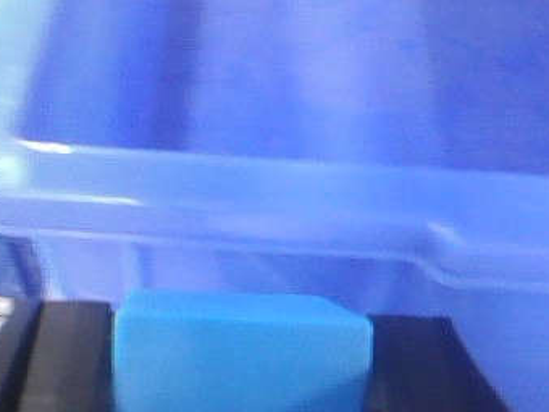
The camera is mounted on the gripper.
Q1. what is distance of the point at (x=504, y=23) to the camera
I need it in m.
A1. 0.491 m

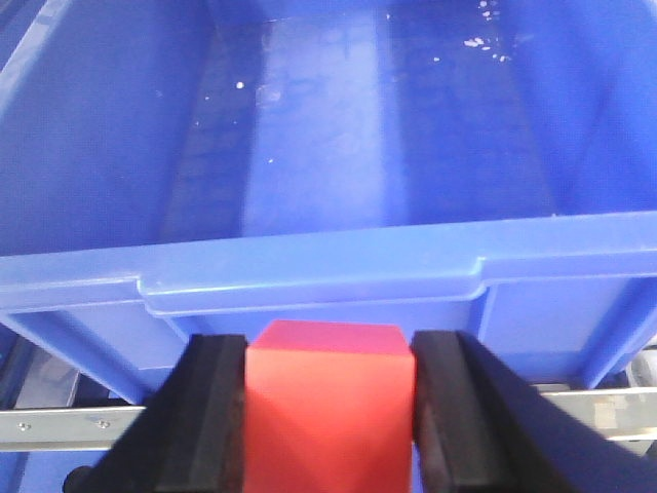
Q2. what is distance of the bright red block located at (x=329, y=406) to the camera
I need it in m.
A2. 0.095 m

